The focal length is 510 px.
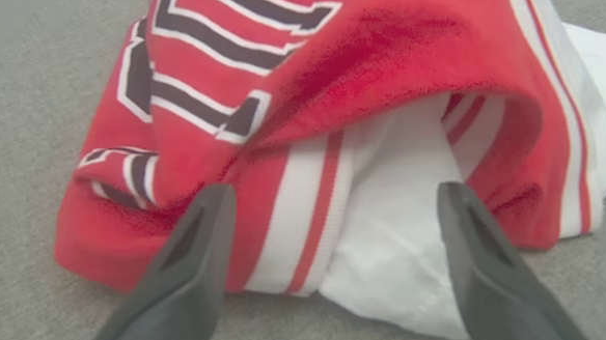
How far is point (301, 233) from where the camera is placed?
128 mm

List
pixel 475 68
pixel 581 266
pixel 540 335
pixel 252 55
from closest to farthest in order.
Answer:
pixel 540 335 → pixel 475 68 → pixel 252 55 → pixel 581 266

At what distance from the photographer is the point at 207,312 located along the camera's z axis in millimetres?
87

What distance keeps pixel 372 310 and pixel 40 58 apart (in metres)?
0.198

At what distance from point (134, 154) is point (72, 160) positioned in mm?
64

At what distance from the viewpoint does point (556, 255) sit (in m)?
0.158

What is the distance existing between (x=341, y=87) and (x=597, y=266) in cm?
10.5

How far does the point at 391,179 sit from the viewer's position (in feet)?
0.445

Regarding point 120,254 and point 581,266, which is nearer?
point 120,254

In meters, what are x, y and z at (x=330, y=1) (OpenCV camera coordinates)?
(0.008, -0.045, 0.136)

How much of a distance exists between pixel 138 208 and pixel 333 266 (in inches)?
2.10

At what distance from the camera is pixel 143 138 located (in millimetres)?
153

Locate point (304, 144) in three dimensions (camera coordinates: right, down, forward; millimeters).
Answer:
(1, -6, 125)

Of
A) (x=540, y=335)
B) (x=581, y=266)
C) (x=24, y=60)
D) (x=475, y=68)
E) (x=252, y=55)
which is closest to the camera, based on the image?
(x=540, y=335)

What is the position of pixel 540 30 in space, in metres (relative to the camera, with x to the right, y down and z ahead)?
(0.075, -0.044, 0.154)

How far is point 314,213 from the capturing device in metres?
0.127

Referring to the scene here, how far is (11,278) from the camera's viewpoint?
0.159 meters

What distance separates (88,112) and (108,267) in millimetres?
93

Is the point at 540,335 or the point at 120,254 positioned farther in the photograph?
the point at 120,254

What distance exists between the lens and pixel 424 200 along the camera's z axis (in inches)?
5.29

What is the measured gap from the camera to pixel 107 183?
0.455ft

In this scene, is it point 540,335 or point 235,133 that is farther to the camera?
point 235,133

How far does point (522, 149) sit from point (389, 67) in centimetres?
4.3
